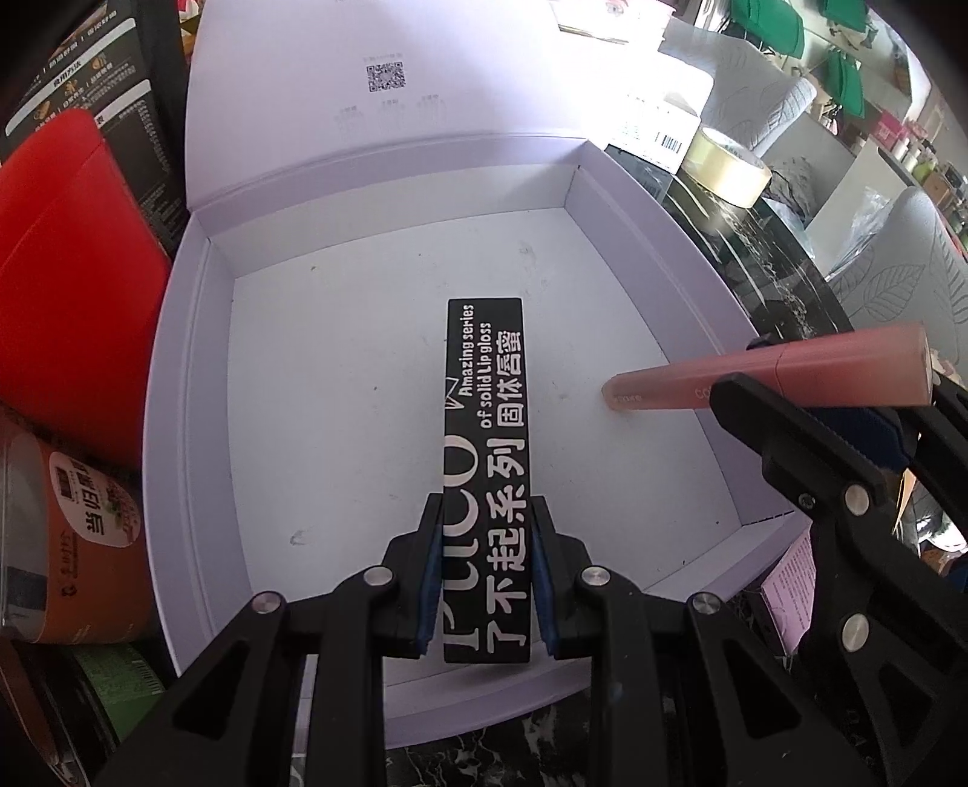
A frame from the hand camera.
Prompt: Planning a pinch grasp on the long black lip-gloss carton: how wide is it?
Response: 2.5cm

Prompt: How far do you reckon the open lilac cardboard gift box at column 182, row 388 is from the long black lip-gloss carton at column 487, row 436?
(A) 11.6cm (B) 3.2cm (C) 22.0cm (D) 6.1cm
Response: A

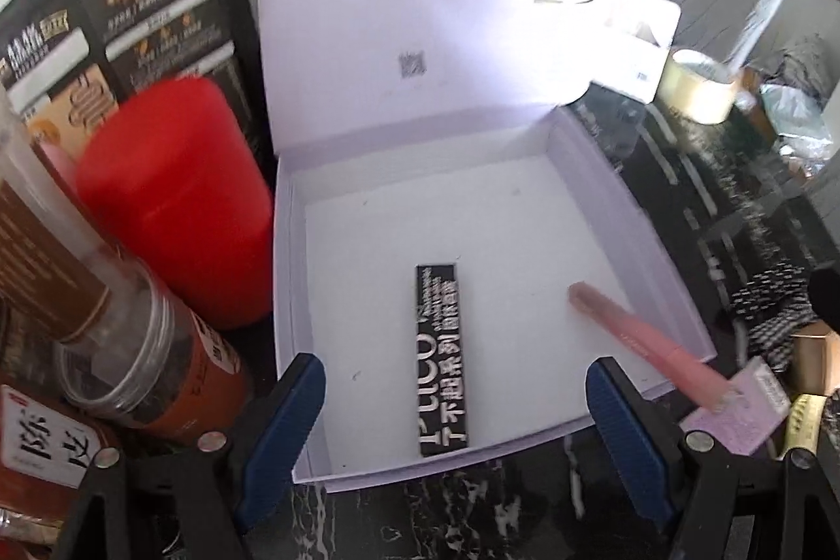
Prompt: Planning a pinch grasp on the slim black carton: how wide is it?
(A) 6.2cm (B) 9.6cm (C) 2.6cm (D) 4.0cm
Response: C

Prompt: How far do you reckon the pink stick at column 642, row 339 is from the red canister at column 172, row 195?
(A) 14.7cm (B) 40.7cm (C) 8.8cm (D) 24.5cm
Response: D

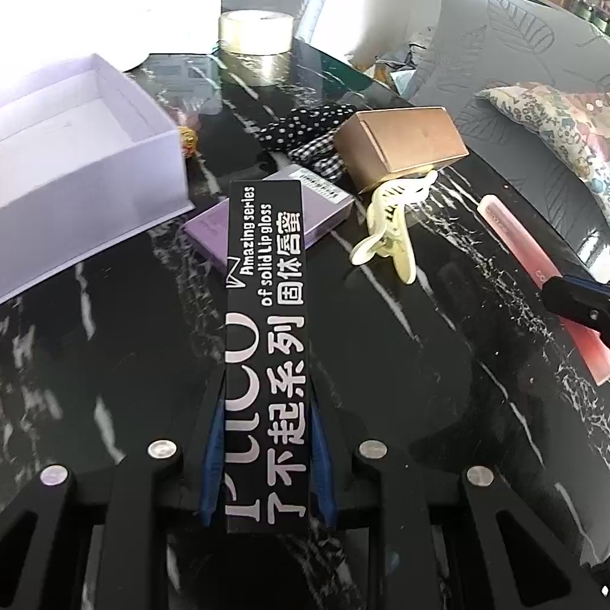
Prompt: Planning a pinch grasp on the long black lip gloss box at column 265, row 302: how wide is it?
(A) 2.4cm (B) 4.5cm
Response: A

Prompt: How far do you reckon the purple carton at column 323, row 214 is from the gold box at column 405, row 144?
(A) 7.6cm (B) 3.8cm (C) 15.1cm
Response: A

